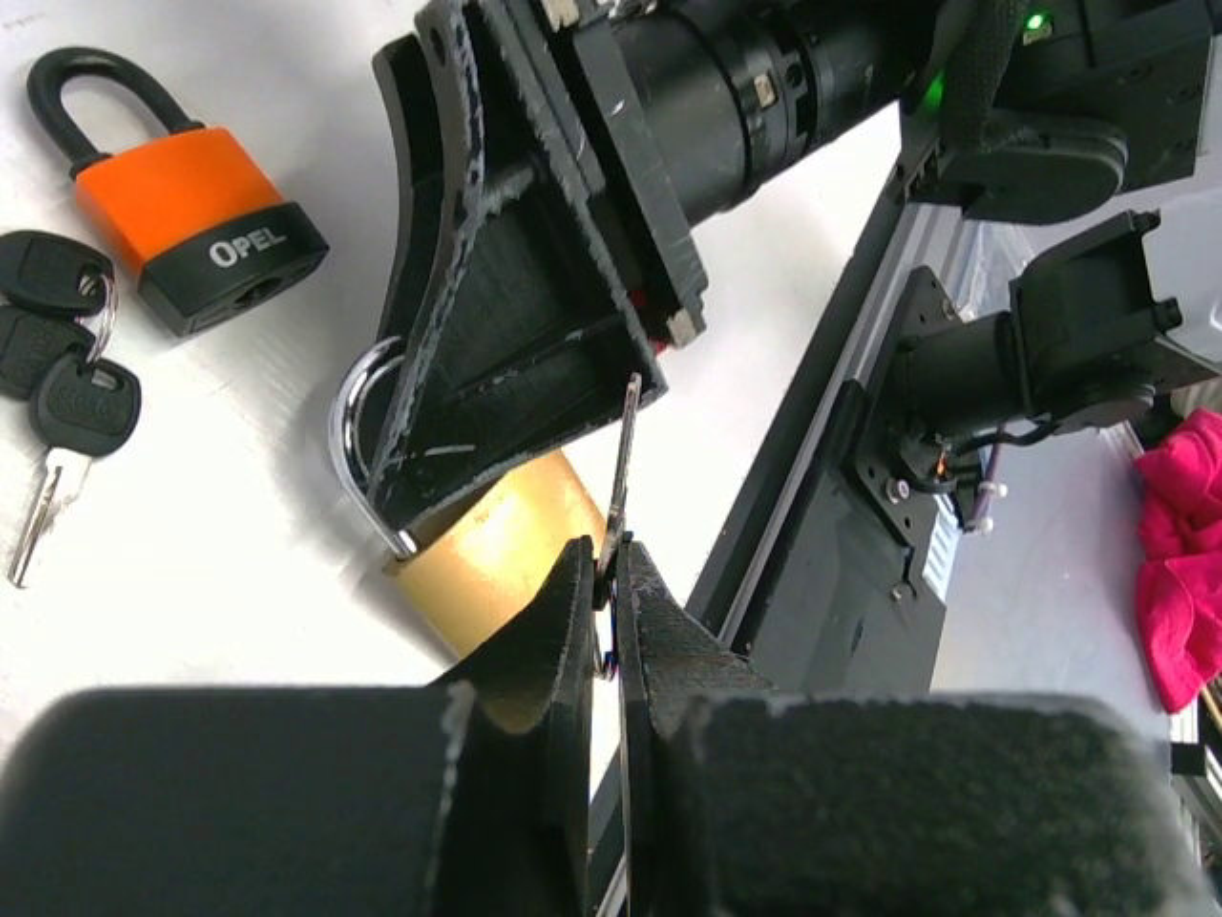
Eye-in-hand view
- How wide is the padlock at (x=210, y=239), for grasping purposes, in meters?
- 0.041 m
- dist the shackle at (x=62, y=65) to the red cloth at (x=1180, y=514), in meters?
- 0.867 m
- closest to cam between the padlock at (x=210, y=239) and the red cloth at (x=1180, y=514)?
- the padlock
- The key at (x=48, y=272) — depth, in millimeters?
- 173 mm
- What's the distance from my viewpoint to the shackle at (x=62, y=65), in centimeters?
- 18.3 cm
